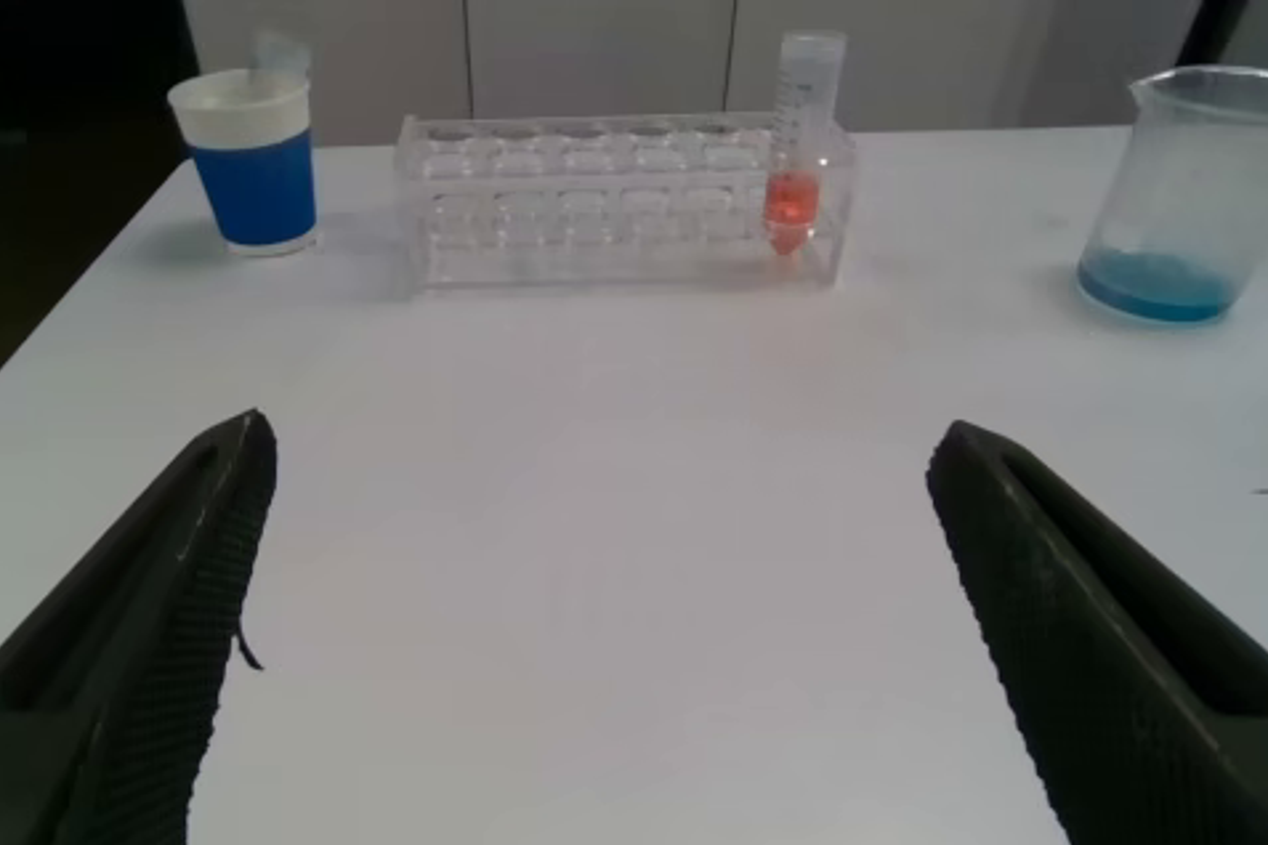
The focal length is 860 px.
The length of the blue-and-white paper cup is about 10.7 centimetres.
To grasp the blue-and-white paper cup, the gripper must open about 6.3 centimetres.
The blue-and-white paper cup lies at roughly 46.1 centimetres from the camera.
